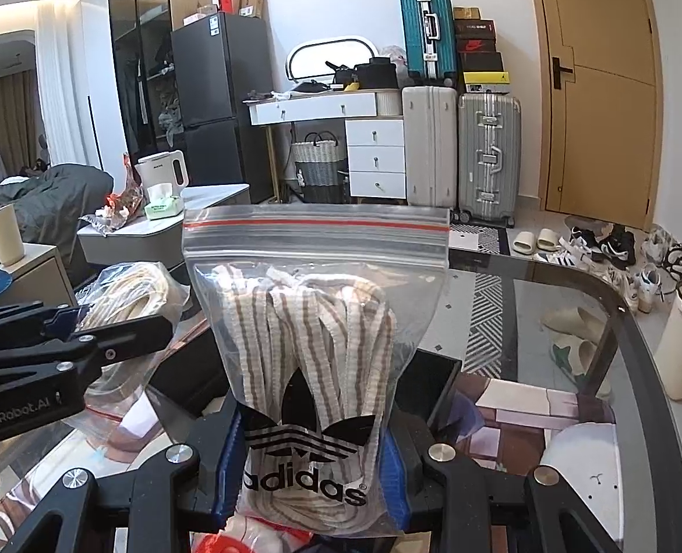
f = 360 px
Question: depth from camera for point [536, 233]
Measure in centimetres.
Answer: Estimated at 179.5 centimetres.

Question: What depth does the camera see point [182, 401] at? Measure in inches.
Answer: 8.9 inches or so.

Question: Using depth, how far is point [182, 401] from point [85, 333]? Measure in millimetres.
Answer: roughly 114 millimetres

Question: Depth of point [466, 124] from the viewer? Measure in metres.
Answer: Depth: 1.713 metres.

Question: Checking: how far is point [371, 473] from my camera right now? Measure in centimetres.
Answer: Approximately 8.9 centimetres.

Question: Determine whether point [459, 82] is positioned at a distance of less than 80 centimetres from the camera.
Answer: no

